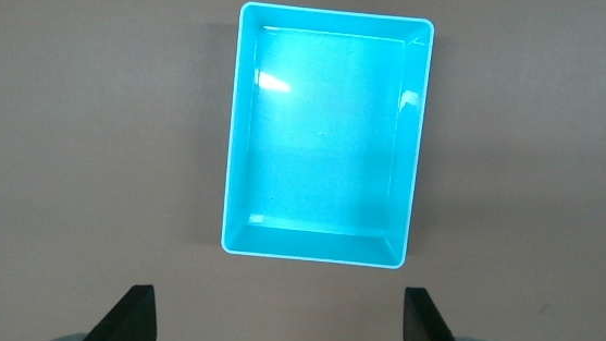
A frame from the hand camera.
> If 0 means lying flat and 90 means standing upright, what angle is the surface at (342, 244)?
Approx. 84 degrees.
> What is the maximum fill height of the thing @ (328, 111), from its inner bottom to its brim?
Approx. 9cm.
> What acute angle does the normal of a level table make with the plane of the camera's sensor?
Approx. 82 degrees.
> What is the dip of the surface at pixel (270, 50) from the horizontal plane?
Approx. 0 degrees.
